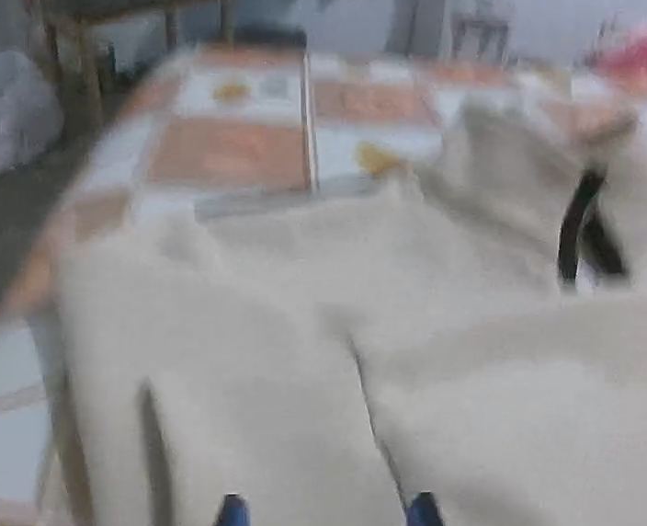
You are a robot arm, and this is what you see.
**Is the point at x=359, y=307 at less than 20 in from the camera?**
Yep

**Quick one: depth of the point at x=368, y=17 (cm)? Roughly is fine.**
185

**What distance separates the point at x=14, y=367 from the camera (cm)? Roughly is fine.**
21

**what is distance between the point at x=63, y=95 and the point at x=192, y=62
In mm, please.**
1155

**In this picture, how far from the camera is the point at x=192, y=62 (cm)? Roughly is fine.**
48

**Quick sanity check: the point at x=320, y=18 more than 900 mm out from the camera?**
Yep

